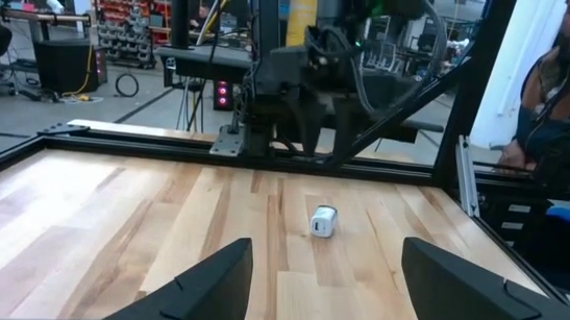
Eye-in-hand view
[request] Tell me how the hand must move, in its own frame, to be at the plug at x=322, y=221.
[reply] right: 1.8 centimeters, down: 13.0 centimeters, forward: 29.9 centimeters
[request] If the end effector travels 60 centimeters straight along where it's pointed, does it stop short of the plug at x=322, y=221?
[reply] no
